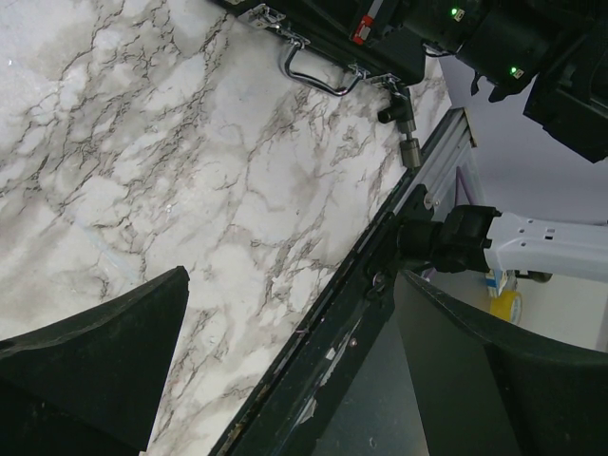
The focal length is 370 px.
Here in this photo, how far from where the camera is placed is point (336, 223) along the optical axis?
0.492 meters

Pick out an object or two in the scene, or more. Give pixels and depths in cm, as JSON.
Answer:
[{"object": "silver handle", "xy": [318, 71], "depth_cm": 44.3}, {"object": "silver latch", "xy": [385, 80], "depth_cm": 48.4}]

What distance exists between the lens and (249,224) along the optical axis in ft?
1.292

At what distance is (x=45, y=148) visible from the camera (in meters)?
0.263

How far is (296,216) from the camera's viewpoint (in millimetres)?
441

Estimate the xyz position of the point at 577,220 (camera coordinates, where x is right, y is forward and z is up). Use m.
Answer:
(0.554, 0.753, 0.024)

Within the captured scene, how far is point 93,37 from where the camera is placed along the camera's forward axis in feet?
0.913

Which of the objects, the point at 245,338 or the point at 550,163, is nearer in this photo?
the point at 245,338

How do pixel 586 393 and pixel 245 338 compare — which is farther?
pixel 245 338

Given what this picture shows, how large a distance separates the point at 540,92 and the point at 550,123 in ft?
0.076

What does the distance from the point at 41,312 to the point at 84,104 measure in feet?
0.518

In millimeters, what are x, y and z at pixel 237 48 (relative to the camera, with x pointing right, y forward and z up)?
(-68, 365, 181)

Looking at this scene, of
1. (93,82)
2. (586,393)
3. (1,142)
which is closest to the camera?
(586,393)

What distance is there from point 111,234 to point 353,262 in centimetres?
32.0

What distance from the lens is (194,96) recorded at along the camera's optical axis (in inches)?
13.30

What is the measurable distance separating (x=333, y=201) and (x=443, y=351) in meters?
0.393

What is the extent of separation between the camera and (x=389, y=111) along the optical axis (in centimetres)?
52.9

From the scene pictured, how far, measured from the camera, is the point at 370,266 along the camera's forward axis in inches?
21.38
